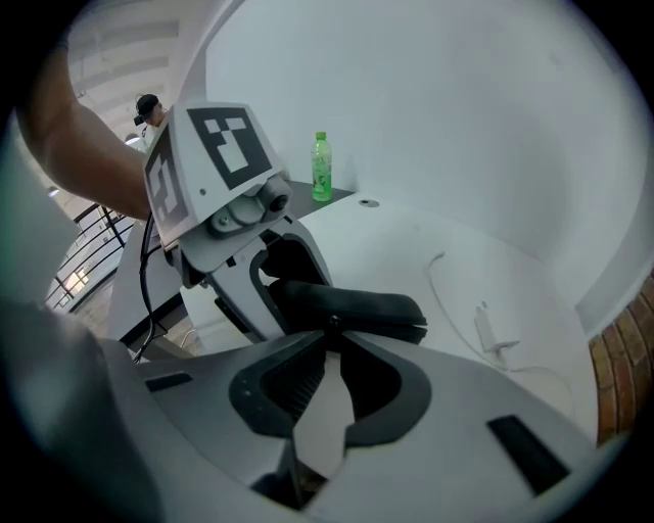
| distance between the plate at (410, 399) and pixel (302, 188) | Not in frame. |
